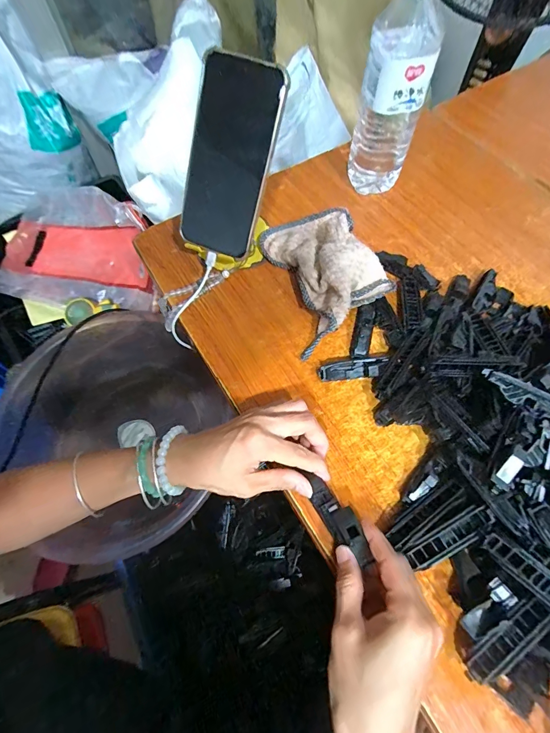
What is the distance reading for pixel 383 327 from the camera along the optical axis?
1.233 feet

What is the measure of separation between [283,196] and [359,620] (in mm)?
477

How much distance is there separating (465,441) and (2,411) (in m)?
0.679

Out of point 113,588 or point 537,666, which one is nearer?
point 537,666

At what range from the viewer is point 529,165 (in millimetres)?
503

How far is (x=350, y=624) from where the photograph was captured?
0.221 metres

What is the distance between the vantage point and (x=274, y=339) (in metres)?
0.379

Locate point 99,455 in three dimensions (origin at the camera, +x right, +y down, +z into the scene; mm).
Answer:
(-157, 79, 315)

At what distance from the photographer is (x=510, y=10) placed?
561mm

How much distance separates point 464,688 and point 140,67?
1242mm

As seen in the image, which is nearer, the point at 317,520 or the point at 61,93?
the point at 317,520

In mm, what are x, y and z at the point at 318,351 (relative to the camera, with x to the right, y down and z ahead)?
(46, -15, 368)

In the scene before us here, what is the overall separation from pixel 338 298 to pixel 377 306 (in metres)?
0.049

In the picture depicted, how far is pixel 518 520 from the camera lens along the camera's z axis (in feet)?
0.858

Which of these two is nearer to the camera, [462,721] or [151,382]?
[462,721]

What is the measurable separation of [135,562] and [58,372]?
33.7 centimetres

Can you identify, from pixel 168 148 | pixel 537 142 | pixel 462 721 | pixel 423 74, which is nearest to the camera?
pixel 462 721

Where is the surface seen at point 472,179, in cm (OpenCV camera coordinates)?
(27.6, -26.1, 49.2)

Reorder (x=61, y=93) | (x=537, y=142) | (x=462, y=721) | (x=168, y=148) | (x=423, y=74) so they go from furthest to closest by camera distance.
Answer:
(x=61, y=93) → (x=168, y=148) → (x=537, y=142) → (x=423, y=74) → (x=462, y=721)

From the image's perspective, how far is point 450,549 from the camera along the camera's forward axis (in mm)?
268

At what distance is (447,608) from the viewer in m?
0.268

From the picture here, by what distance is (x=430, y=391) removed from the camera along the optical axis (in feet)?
1.046

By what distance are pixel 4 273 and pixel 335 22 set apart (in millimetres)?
928
